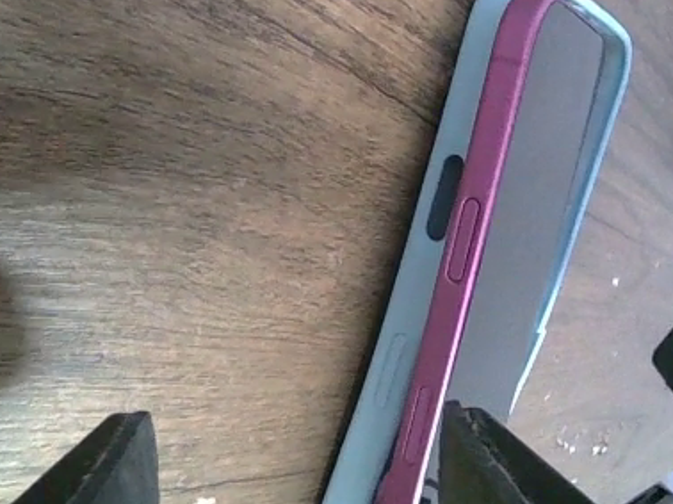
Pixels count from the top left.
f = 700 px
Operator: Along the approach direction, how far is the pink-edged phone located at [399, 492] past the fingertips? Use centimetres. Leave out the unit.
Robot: 3.7
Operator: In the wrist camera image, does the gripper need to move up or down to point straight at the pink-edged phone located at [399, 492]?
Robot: down
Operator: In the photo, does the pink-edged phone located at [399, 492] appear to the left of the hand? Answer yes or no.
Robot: no
